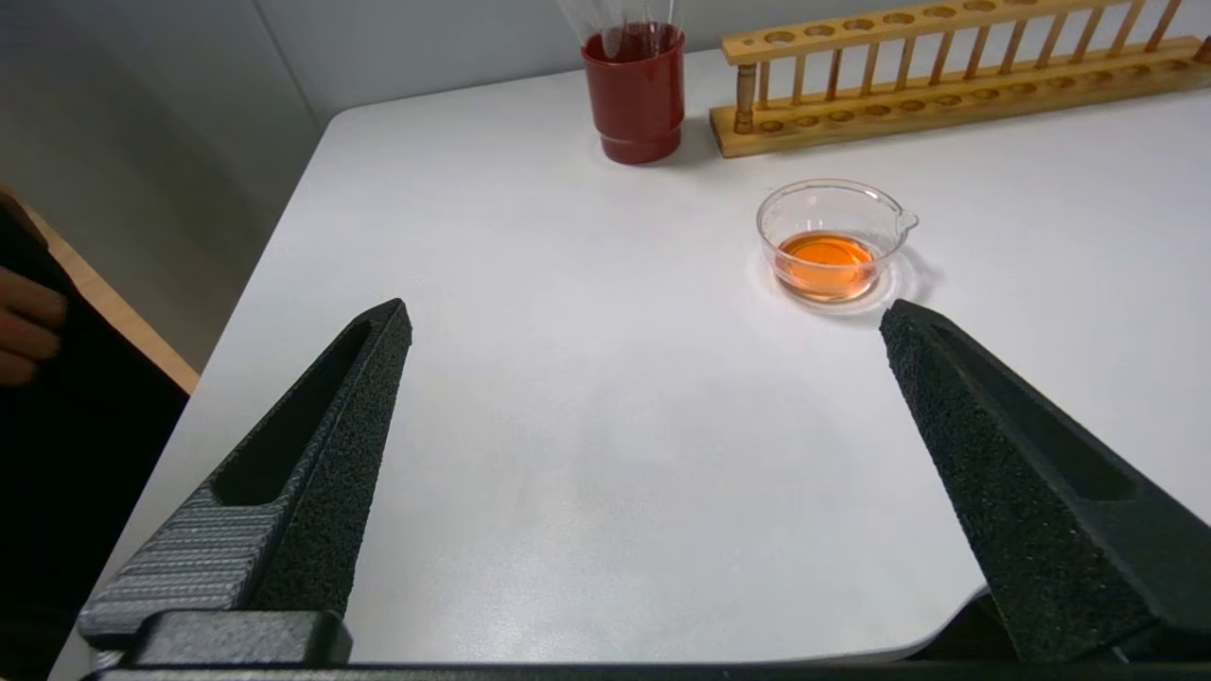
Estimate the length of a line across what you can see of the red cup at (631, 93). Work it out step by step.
Actual span ≈ 7.5 cm
Opposite edges: (589, 93), (683, 93)
Apparent span = 683 - 589 = 94 px
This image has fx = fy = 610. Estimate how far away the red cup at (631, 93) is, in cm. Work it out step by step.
Depth = focal length · actual span / apparent span = 610 · 7.5 / 94 = 48.7 cm
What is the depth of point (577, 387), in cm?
35.8
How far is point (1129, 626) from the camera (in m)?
0.063
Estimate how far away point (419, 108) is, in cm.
62.9
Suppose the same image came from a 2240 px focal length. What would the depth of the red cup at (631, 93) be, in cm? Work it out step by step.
Depth = focal length · actual span / apparent span = 2240 · 7.5 / 94 = 178.7 cm
